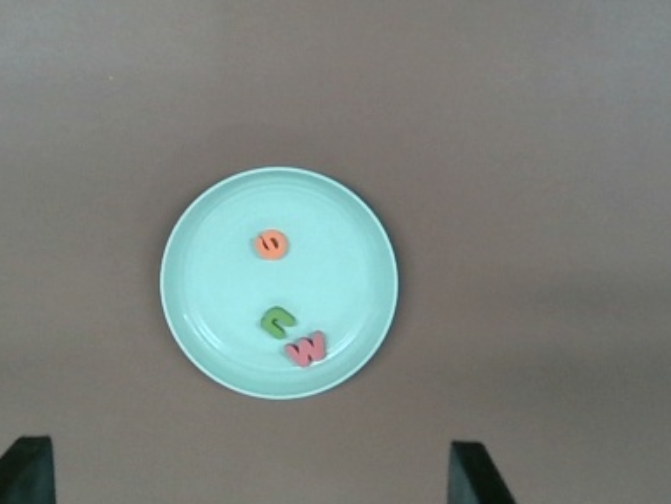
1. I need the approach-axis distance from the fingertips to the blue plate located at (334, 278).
I'd say 41.2cm.
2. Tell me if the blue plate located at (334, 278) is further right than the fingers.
yes
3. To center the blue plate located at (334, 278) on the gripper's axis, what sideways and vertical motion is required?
It's 4.3cm right and 4.6cm down.
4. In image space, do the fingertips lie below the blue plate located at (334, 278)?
Yes.
